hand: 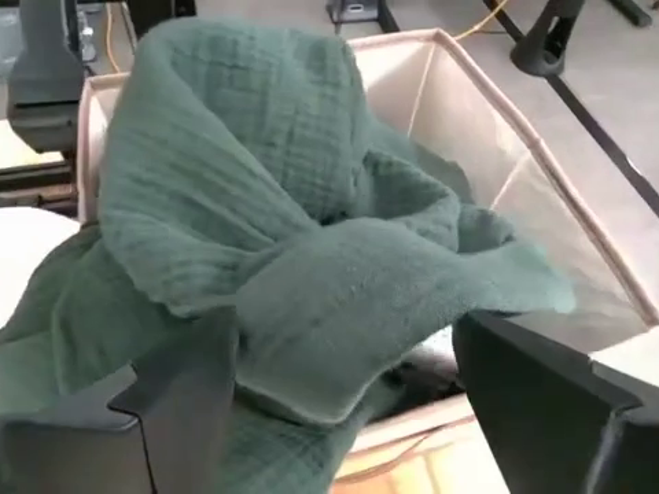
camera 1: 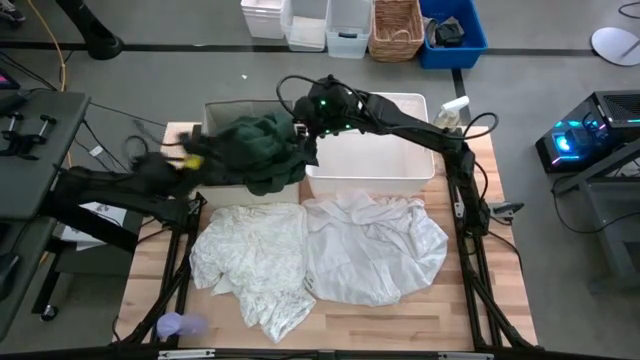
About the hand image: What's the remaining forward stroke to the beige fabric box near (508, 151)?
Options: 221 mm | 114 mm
221 mm
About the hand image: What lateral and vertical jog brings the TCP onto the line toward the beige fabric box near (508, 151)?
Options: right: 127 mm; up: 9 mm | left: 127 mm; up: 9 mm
right: 127 mm; up: 9 mm
